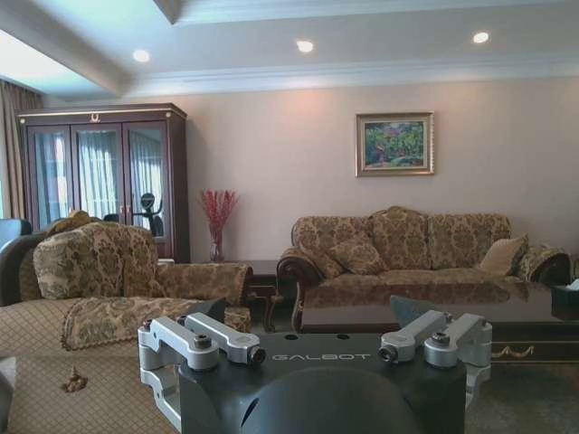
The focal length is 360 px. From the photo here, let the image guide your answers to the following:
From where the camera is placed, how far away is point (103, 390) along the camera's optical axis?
1.50 m

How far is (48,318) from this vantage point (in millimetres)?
1407

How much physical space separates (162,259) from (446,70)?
3386 millimetres

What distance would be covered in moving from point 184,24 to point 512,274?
3.27 m

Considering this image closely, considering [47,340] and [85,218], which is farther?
[85,218]

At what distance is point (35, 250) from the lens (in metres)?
1.54

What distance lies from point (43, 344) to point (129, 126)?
2.49m

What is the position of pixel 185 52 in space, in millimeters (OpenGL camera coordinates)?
(-970, 1560, -3257)

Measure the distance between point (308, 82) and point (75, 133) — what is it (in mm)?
2345

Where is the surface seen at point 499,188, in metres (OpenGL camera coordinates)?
(2.127, 0.343, -3.591)

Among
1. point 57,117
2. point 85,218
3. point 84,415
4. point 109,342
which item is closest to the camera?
point 109,342

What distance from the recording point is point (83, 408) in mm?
1514

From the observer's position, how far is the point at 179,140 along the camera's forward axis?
3.56 metres

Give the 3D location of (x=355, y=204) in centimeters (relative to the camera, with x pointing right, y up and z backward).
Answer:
(66.7, 18.0, -368.6)

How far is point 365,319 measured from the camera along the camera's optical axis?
1.69 meters

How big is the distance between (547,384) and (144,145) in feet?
11.81

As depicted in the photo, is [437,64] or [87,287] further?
[437,64]

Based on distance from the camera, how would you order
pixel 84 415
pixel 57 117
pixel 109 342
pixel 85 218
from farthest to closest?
pixel 57 117 > pixel 85 218 > pixel 84 415 > pixel 109 342

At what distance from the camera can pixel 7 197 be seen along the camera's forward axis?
3.38 meters

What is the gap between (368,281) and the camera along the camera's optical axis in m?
2.82

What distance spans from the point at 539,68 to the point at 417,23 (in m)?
1.61

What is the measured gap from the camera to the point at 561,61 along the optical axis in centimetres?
350.1

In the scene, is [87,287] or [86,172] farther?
[86,172]
